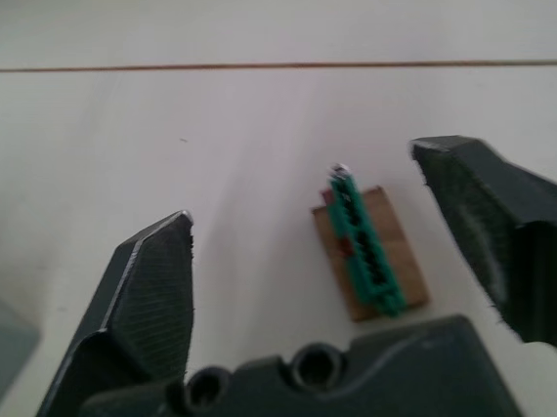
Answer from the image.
Estimate the physical length of the green terminal block at pixel column 373, row 279 from the picture. Give it in inches.

~1.7 inches

